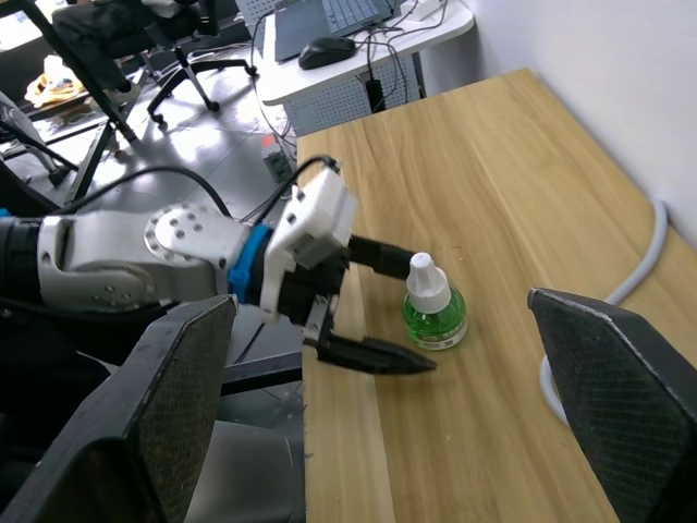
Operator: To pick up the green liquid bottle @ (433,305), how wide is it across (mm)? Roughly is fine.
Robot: Approx. 42 millimeters
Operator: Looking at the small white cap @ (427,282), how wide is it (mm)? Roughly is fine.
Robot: Approx. 26 millimeters
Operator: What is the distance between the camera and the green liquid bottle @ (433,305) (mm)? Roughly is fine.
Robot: Approx. 277 millimeters
